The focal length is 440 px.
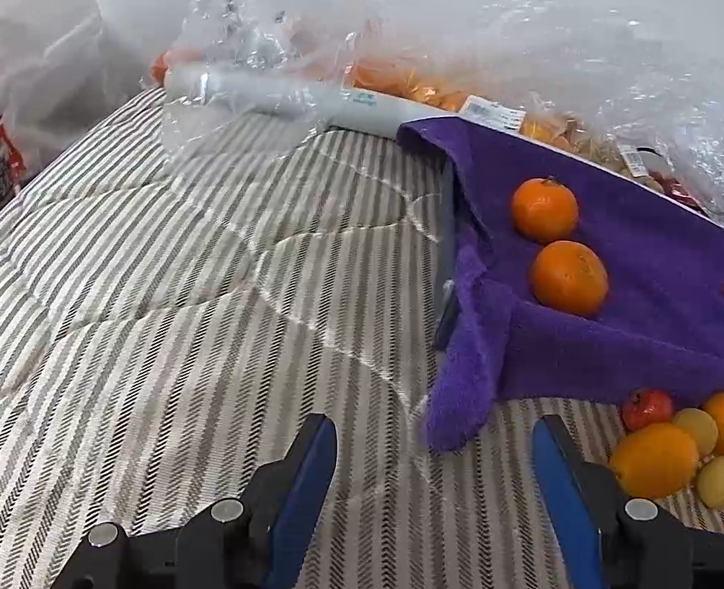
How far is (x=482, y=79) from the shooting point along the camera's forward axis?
392mm

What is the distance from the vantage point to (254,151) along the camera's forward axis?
287 millimetres

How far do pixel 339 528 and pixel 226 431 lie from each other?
1.95 inches

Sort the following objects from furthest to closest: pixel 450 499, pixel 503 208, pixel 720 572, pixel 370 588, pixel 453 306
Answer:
pixel 503 208
pixel 453 306
pixel 450 499
pixel 370 588
pixel 720 572

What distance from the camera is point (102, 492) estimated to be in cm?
11.4

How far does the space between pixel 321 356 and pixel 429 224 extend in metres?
0.122

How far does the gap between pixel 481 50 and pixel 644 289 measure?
0.291 meters

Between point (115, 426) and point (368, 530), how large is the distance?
0.302ft

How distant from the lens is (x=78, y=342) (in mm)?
153

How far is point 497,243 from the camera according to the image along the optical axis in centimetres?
24.9

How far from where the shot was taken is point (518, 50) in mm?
385

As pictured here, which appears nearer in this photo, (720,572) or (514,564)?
(720,572)

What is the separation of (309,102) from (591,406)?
281 mm

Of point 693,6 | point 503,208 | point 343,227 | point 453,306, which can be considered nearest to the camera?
point 453,306

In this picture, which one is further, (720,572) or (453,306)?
(453,306)

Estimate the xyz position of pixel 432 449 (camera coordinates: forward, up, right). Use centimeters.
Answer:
(15.0, -5.5, 2.4)

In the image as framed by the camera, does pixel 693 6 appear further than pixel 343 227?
Yes

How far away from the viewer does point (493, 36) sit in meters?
0.382

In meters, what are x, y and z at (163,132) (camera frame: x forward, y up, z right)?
(0.230, 0.094, -0.120)

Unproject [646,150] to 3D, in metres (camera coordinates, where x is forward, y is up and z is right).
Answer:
(0.362, 0.150, 0.279)

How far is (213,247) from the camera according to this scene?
209 millimetres

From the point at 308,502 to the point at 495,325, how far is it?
0.089 m

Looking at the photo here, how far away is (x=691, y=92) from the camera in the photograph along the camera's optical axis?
1.144 feet
